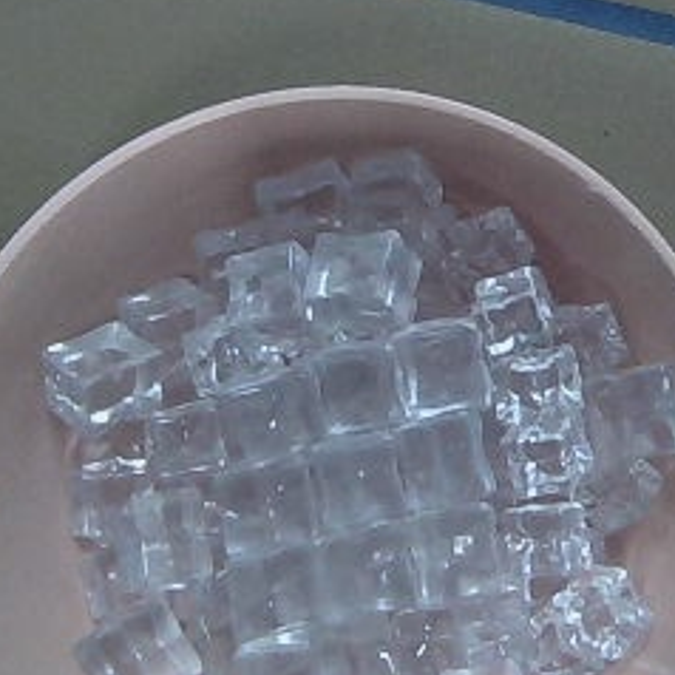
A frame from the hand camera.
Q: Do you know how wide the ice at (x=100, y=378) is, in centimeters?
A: 3.1
